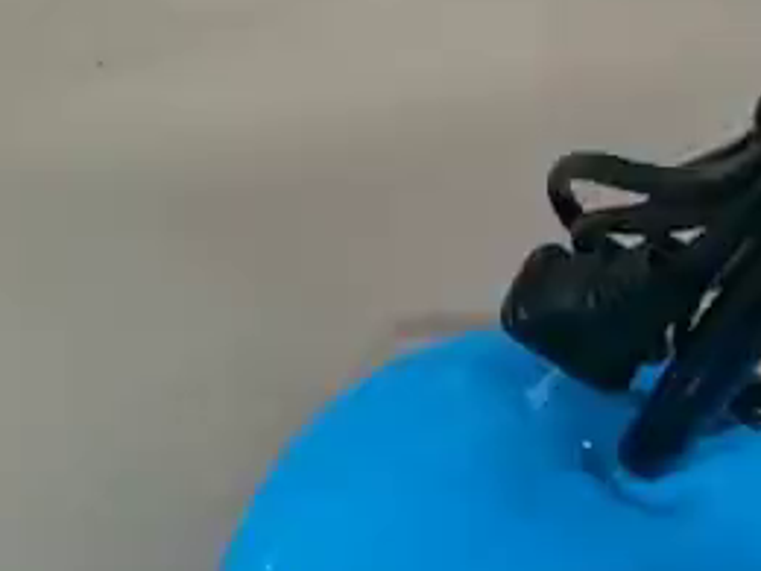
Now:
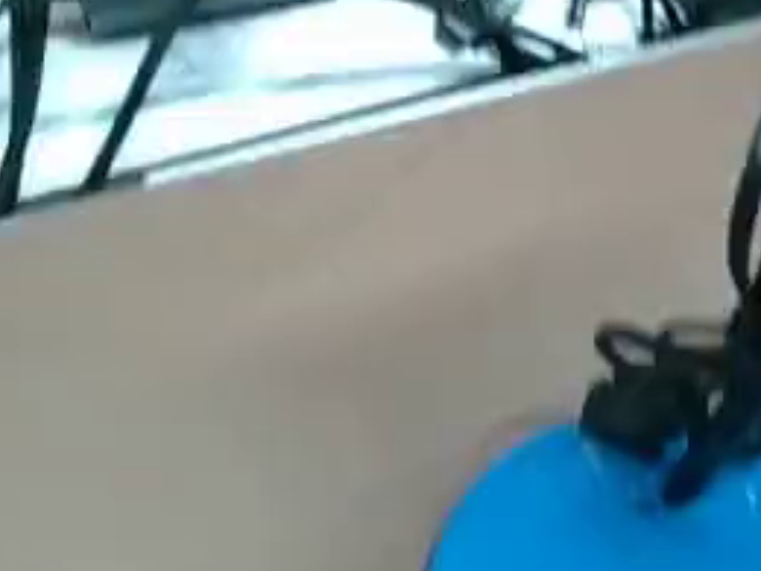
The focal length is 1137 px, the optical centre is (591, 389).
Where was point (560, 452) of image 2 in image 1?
[474, 369]
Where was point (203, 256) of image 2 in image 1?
[29, 27]
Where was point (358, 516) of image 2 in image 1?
[166, 418]
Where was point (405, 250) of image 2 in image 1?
[323, 66]
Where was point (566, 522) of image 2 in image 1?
[474, 471]
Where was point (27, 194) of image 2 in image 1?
out of view
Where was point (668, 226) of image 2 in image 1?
[704, 97]
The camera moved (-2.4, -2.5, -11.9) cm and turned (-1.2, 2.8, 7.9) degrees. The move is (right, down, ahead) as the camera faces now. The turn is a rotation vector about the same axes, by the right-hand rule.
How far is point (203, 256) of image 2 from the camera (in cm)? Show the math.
Same point in image 1: (29, 27)
Lens distortion: small
With the camera's turn undone = (29, 27) rotated by (1.2, -2.8, -7.9) degrees = (-94, 78)
Shift in x = -94 - 203 = -297 px
Pixels from centre = -94 - 591 = -685 px
Depth = (focal length × move right - pixels from centre × move ahead) / shift = (1137 × (-2.4) - (-685) × (-11.9)) / (-297) = (-2728.8 - 8151.5) / (-297) = -10880.3 / (-297) = 36.6 cm
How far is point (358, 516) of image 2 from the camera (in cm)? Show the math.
Same point in image 1: (166, 418)
Lens distortion: small
With the camera's turn undone = (166, 418) rotated by (1.2, -2.8, -7.9) degrees = (109, 458)
Shift in x = 109 - 358 = -249 px
Pixels from centre = 109 - 591 = -482 px
Depth = (focal length × move right - pixels from centre × move ahead) / shift = (1137 × (-2.4) - (-482) × (-11.9)) / (-249) = (-2728.8 - 5735.8) / (-249) = -8464.6 / (-249) = 34.0 cm
